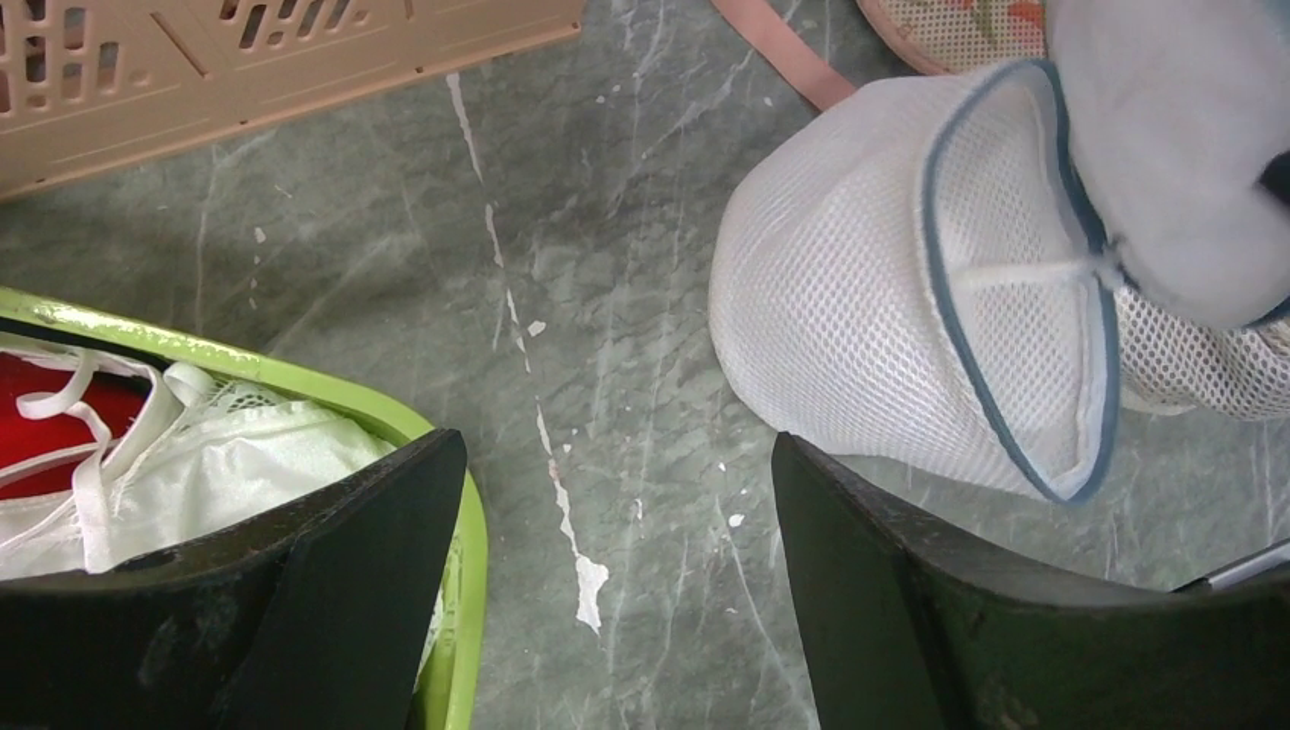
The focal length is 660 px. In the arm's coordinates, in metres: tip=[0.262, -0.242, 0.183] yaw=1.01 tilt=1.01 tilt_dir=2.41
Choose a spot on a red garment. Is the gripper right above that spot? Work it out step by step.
Red garment: at (46, 432)
Spot straight below the gripper: (535, 437)
Error right in the picture: about -0.173 m
Error up in the picture: about 0.000 m
Picture right, in the arm's axes = (cos(yaw), sin(yaw)) = (cos(1.01), sin(1.01)) = (0.532, 0.847)
Picture up, in the arm's axes = (-sin(yaw), cos(yaw)) = (-0.847, 0.532)
Move = error right * picture right + error up * picture up = -0.173 * (0.532, 0.847) + 0.000 * (-0.847, 0.532) = (-0.092, -0.147) m
Goal = tip + move = (0.262, -0.242) + (-0.092, -0.147) = (0.170, -0.389) m
Length of the move = sqrt((-0.092)^2 + (-0.147)^2) = 0.173 m
Lined up (within 0.02 m)? 0.173 >= 0.02, so no
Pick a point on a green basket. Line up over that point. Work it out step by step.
Green basket: at (449, 676)
Spot straight below the gripper: (535, 437)
Error right in the picture: about -0.036 m
Error up in the picture: about -0.084 m
Picture right, in the arm's axes = (cos(yaw), sin(yaw)) = (cos(1.01), sin(1.01)) = (0.532, 0.847)
Picture up, in the arm's axes = (-sin(yaw), cos(yaw)) = (-0.847, 0.532)
Move = error right * picture right + error up * picture up = -0.036 * (0.532, 0.847) + (-0.084) * (-0.847, 0.532) = (0.052, -0.075) m
Goal = tip + move = (0.262, -0.242) + (0.052, -0.075) = (0.314, -0.317) m
Length of the move = sqrt(0.052^2 + (-0.075)^2) = 0.091 m
Already lined up (within 0.02 m)? 0.091 >= 0.02, so no
